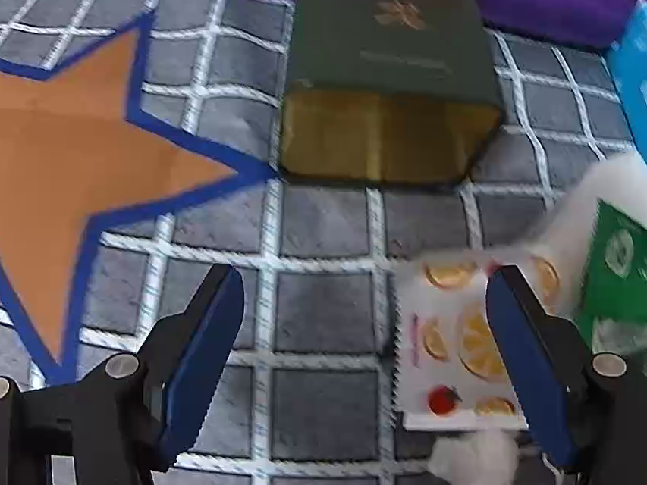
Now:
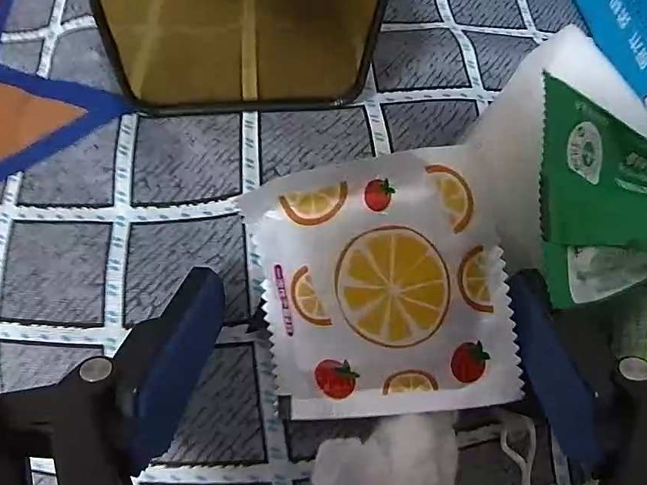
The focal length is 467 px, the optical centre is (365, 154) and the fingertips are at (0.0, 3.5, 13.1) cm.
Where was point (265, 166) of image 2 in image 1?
[390, 237]
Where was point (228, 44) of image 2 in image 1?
[362, 136]
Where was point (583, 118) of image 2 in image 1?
[621, 228]
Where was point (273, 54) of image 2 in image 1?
[396, 148]
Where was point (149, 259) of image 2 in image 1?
[294, 300]
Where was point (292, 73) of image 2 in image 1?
[409, 165]
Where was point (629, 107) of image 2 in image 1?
out of view
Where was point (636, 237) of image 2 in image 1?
out of view
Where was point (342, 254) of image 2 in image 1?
[465, 312]
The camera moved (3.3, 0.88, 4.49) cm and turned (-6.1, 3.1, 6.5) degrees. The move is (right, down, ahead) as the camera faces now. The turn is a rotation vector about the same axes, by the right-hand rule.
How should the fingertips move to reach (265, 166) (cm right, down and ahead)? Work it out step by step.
In image 1: (390, 237)
Lens distortion: small
Corrected for the turn = (390, 237) rotated by (6.1, -3.1, -6.5) degrees = (371, 185)
Shift in x = 371 - 265 = 106 px
Pixels from centre = 371 - 365 = 6 px
Depth = (focal length * move right - pixels from centre * move ahead) / shift = (467 * 3.3 - 6 * 4.49) / 106 = (1541.1 - 26.94) / 106 = 1514.16 / 106 = 14.3 cm
Right of the camera = (x - centre x) * depth / focal length = (265 - 365) * 14.3 / 467 = -3.1 cm
Down from the camera = (y - centre y) * depth / focal length = (166 - 154) * 14.3 / 467 = 0.4 cm
Offset = (right, down, depth) - fingertips = (-3.1, 0.4, 14.3) - (0.0, 3.5, 13.1) = (-3.1, -3.1, 1.2) cm
Between the fingers? no
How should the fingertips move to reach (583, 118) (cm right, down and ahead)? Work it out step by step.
In image 1: (621, 228)
Lens distortion: too large to triangulate
Depth by eye ≈ 11.2 cm
Right of the camera ≈ 5.7 cm
Down from the camera ≈ -0.9 cm
Offset = (right, down, depth) - fingertips = (5.7, -0.9, 11.2) - (0.0, 3.5, 13.1) = (5.7, -4.4, -1.9) cm
Between the fingers? no
